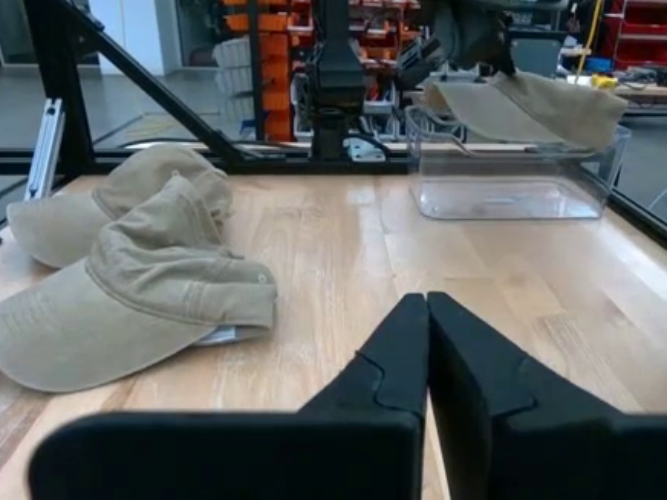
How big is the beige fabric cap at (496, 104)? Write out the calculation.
True size ≈ 20.4 cm
Endpoints: (425, 97), (618, 117)
Size in pixels = √((618 - 425)² + (117 - 97)²) = 194 px
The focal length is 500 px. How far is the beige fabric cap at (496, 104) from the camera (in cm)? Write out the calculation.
Depth = focal length × true size / size in pixels = 500 × 20.4 / 194 = 52.6 cm
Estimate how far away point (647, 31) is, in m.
3.474
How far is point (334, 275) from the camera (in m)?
0.461
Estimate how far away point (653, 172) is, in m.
3.193
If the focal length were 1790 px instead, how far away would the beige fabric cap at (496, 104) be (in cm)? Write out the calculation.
Depth = focal length × true size / size in pixels = 1790 × 20.4 / 194 = 188.2 cm
